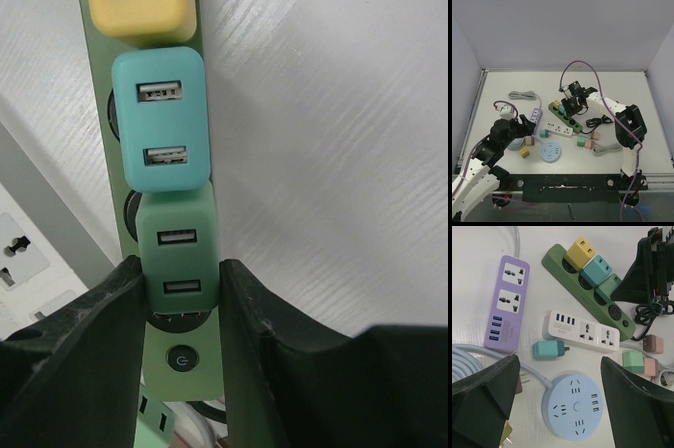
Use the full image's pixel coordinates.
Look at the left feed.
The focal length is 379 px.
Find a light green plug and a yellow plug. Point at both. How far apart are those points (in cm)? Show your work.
Light green plug: pixel (178, 246), depth: about 11.6 cm
Yellow plug: pixel (143, 10), depth: about 9.5 cm
Offset across the image: about 6.2 cm
Depth offset = 11.6 - 9.5 = 2.1 cm
Straight-line distance = sqrt(offset across the image^2 + depth offset^2) = sqrt(6.2^2 + 2.1^2) = 6.5 cm
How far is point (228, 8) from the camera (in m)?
0.160
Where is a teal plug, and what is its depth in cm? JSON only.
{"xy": [160, 122], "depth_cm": 10.3}
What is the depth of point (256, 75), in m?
0.168
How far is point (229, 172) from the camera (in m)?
0.186
